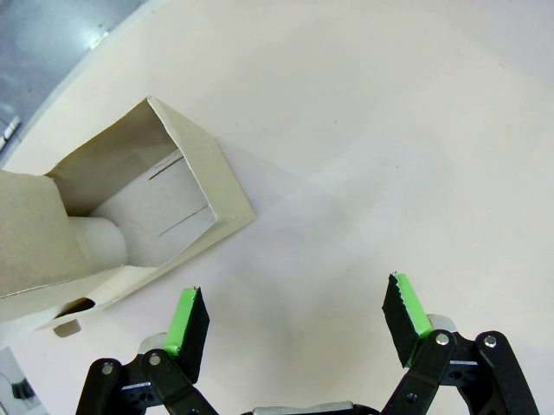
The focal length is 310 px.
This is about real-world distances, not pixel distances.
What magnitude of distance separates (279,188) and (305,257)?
0.182 ft

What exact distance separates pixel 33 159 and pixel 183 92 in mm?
206

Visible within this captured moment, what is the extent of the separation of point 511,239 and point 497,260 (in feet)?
0.073

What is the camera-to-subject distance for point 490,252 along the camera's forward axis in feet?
0.696

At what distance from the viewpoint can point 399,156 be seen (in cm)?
22.7

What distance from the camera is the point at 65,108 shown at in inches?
10.96

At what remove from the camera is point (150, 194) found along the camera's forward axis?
25.5 centimetres

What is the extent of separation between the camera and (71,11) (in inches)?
52.69

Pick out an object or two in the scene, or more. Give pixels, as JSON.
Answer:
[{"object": "carrier", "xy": [191, 185]}]

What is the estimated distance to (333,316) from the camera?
228mm

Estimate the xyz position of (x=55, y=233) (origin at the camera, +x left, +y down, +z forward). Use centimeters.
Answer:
(12.6, 1.2, 14.8)

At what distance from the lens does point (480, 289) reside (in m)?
0.212

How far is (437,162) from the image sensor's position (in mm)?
222

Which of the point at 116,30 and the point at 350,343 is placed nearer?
the point at 350,343

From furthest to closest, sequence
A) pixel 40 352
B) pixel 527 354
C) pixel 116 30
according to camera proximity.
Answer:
pixel 116 30 → pixel 40 352 → pixel 527 354

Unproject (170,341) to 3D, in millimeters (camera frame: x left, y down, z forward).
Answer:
(36, 44, 98)

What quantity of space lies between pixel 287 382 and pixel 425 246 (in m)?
0.154
